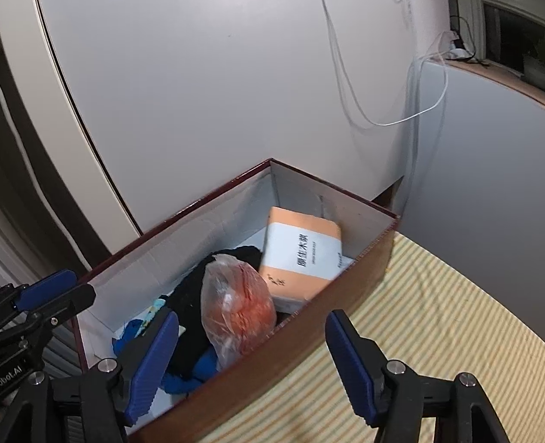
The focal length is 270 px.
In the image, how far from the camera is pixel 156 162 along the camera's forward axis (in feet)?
0.821

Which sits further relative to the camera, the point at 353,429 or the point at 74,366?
the point at 74,366

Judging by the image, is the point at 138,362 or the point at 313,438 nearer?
the point at 138,362

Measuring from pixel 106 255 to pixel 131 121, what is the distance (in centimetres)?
14.8

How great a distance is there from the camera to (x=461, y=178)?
508 millimetres

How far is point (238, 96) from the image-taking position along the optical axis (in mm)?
273

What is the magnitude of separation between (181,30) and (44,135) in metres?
0.159

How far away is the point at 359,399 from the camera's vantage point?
0.066 metres

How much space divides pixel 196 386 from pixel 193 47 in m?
0.313

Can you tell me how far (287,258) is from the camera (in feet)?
0.825

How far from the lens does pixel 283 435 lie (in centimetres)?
18.1

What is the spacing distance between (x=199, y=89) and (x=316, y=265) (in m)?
0.214

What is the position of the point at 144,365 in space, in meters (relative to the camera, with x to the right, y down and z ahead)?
(-0.040, 0.045, 0.068)

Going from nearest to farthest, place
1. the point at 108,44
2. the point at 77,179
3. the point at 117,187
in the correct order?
the point at 108,44 → the point at 77,179 → the point at 117,187

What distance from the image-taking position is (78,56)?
0.488 ft

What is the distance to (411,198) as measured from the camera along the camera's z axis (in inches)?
26.40

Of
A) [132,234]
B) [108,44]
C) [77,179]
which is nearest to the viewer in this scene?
[108,44]

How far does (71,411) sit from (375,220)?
0.876 feet

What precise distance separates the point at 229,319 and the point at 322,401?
0.131 m

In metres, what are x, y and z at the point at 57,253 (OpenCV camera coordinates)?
(-0.342, 0.043, 0.320)

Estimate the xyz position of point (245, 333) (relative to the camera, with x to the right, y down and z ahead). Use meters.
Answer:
(-0.018, 0.074, 0.165)

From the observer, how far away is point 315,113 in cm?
35.7

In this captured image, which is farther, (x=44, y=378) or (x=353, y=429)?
(x=353, y=429)
